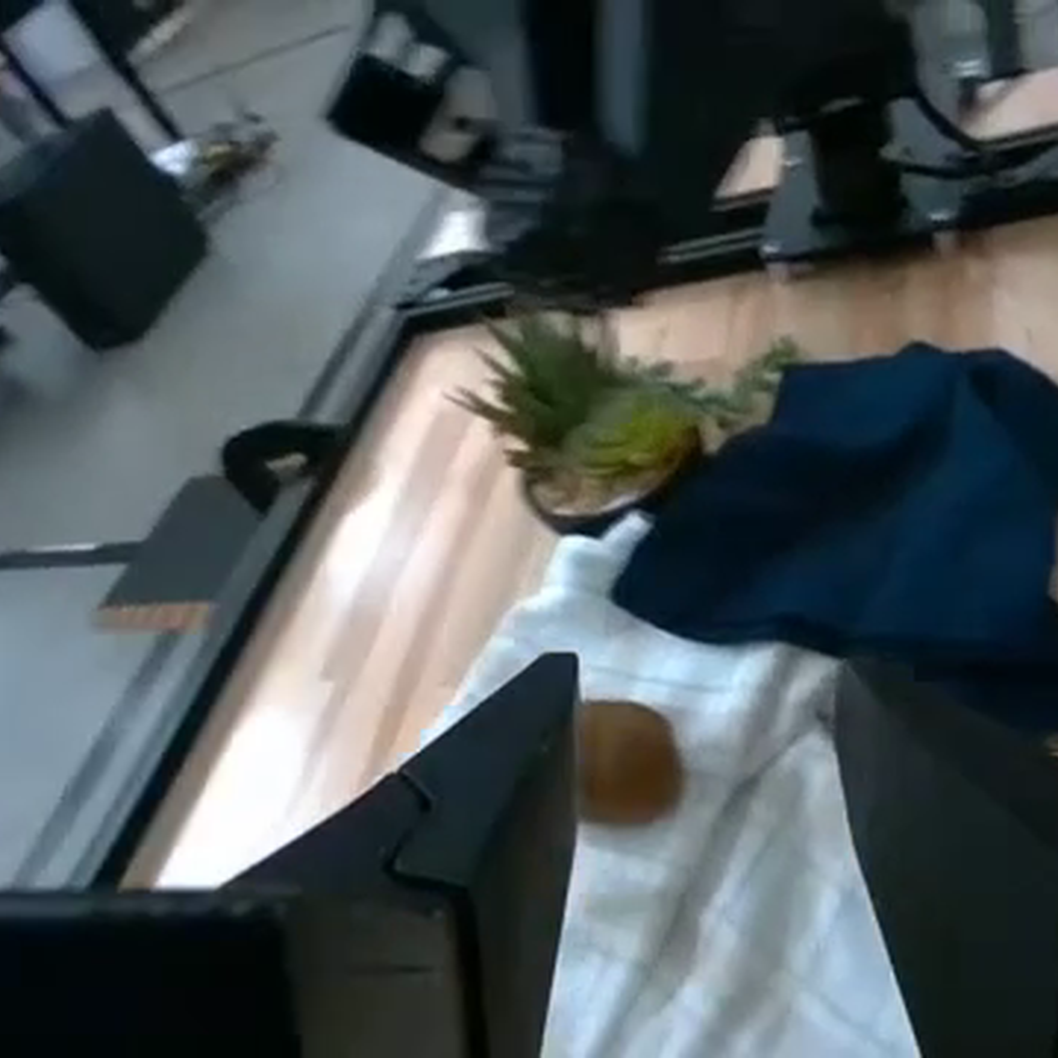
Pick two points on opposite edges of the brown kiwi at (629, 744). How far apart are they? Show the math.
True span ≈ 4.9 cm
Edge pixels: (628, 702), (632, 822)
Span in the image = sqrt((632 - 628)^2 + (822 - 702)^2) = 120 px
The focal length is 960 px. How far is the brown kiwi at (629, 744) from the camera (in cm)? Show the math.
Depth = focal length * true span / span in the image = 960 * 4.9 / 120 = 39.2 cm
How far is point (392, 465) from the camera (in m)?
0.67
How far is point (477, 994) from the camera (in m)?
0.06
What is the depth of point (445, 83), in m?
0.21
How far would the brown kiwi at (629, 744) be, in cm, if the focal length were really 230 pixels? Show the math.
Depth = focal length * true span / span in the image = 230 * 4.9 / 120 = 9.4 cm
